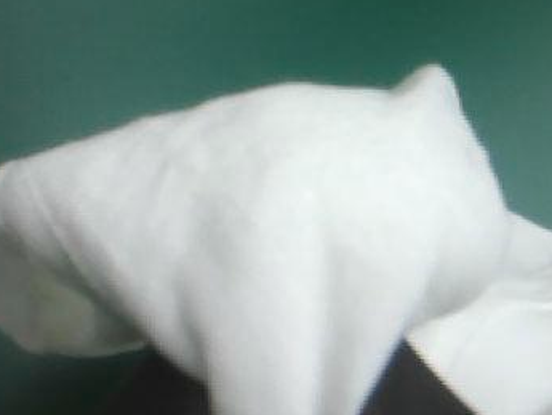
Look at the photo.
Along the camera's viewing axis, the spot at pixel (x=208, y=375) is 88 millimeters out.
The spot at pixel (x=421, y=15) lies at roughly 288 millimeters from the camera.
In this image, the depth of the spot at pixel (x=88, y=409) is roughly 200 millimeters.
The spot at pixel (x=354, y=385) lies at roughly 88 millimeters from the camera.
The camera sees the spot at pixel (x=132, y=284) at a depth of 93 millimeters.
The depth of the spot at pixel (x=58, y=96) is 239 millimeters.
